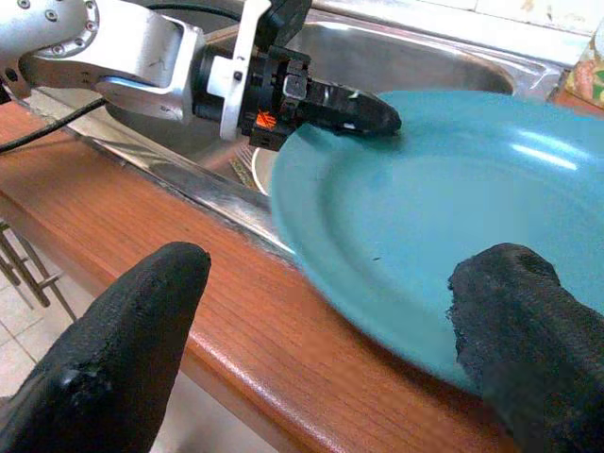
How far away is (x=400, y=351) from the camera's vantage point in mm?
118

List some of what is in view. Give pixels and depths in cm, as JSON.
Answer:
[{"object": "plate", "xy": [453, 216], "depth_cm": 20.3}]

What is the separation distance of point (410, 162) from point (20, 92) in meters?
0.236

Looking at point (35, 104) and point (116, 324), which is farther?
point (35, 104)

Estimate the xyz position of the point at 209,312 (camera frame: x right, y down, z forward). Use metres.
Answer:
(-0.040, 0.039, 0.166)

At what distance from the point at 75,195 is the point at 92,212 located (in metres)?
0.021

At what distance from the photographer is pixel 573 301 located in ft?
0.226

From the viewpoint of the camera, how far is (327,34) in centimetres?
53.6

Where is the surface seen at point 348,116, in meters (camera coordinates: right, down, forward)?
(0.028, -0.063, 0.226)

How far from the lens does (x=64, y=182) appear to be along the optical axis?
229 millimetres

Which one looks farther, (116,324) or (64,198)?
(64,198)

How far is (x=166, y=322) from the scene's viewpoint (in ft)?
0.246

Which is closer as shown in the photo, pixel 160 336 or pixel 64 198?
pixel 160 336

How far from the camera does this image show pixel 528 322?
0.227 feet

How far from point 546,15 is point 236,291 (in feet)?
1.707

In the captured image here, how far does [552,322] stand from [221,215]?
167mm

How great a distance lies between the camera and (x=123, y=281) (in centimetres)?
7.7

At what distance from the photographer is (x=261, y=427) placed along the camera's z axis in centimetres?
14.2
